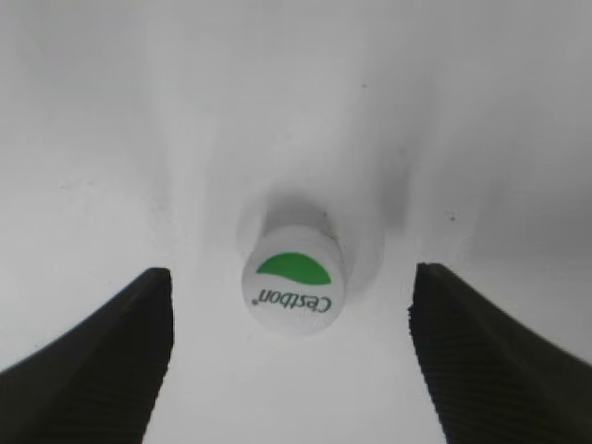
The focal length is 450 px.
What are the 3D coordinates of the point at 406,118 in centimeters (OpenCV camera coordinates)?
(2.8, -2.2, 11.9)

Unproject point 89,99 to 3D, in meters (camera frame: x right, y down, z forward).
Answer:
(-0.058, -0.029, 0.127)

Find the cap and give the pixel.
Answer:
(295, 280)

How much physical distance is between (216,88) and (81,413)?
0.082 m

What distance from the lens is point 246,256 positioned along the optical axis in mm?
137

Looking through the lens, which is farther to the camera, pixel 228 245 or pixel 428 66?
pixel 228 245

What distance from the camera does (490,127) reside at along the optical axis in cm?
11.8

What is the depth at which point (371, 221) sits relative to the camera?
0.424ft

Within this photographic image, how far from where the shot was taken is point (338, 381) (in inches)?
5.79

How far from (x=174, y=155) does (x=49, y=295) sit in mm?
66

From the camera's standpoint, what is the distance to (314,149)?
12.4 cm

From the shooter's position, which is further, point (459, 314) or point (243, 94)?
point (243, 94)

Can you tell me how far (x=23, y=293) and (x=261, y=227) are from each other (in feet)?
0.275

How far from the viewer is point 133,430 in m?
0.096

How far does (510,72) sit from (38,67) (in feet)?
0.408

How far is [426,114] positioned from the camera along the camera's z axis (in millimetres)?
118

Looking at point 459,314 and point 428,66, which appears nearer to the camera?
point 459,314

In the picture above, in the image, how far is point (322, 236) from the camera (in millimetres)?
129
